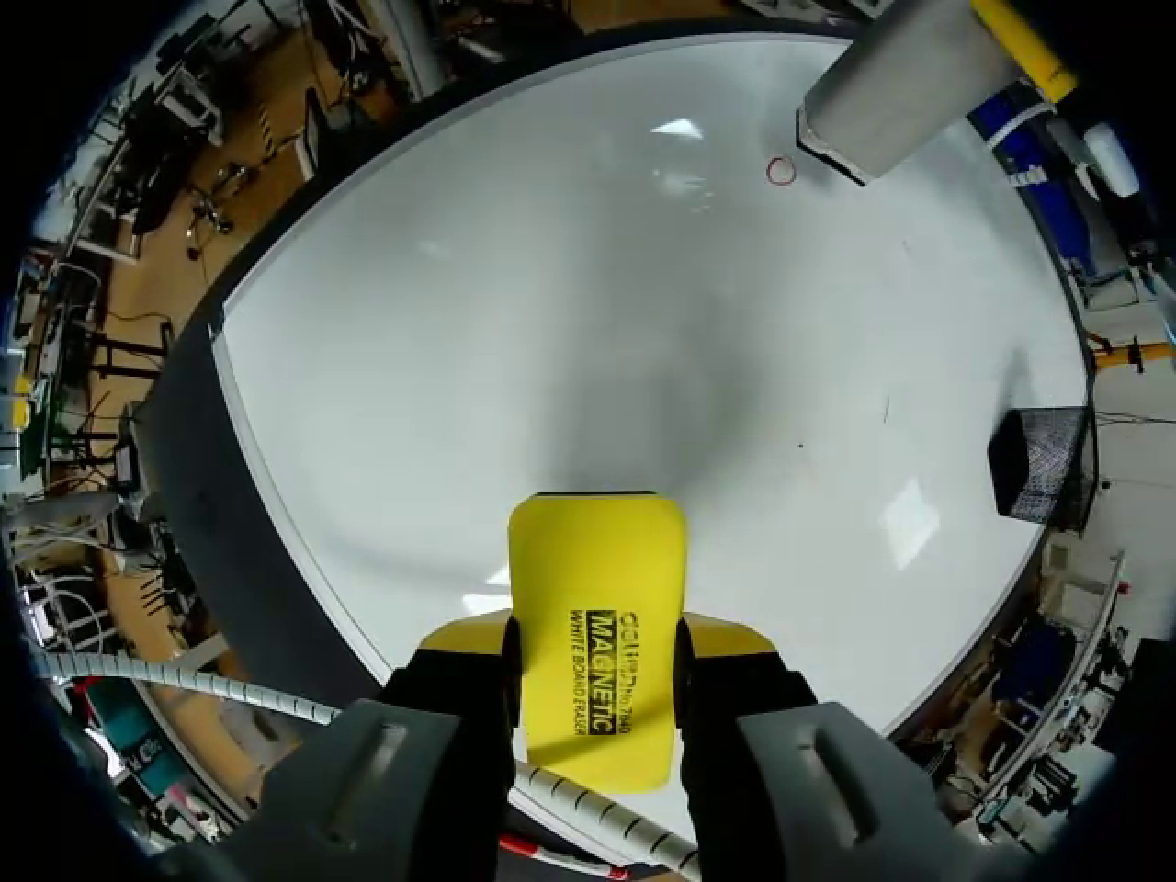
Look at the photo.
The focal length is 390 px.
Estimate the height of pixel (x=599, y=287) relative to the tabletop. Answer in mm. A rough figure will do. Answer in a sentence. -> It's 0 mm up.
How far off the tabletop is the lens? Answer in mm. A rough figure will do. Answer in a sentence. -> It's 180 mm up.
